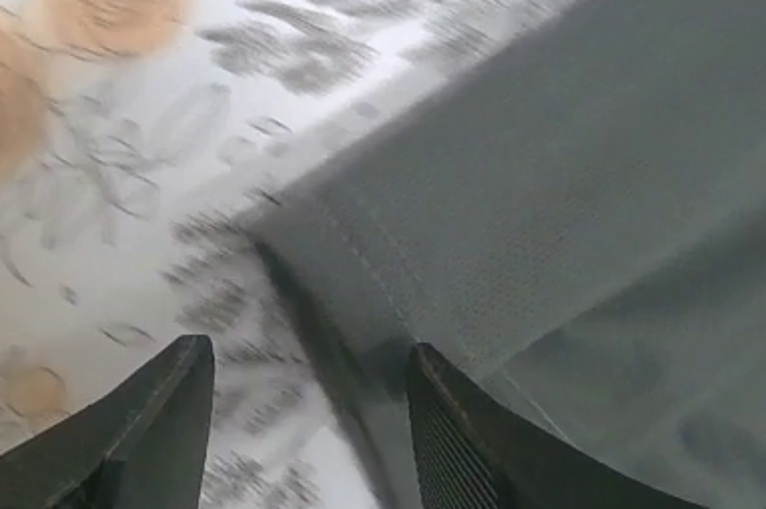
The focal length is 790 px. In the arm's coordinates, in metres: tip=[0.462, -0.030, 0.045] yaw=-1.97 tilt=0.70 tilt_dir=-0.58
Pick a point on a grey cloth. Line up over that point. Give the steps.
Grey cloth: at (676, 223)
Spot straight below the gripper: (287, 318)
Error right in the image ≈ 0.088 m
Error up in the image ≈ 0.021 m
Image right, in the arm's axes = (cos(yaw), sin(yaw)) = (cos(-1.97), sin(-1.97)) = (-0.389, -0.921)
Image up, in the arm's axes = (-sin(yaw), cos(yaw)) = (0.921, -0.389)
Move = error right × image right + error up × image up = 0.088 × (-0.389, -0.921) + 0.021 × (0.921, -0.389) = (-0.015, -0.089) m
Target = tip + move = (0.462, -0.030) + (-0.015, -0.089) = (0.447, -0.119) m
Length of the move = √((-0.015)² + (-0.089)²) = 0.090 m
Lined up already (within 0.02 m)? 0.090 ≥ 0.02, so no
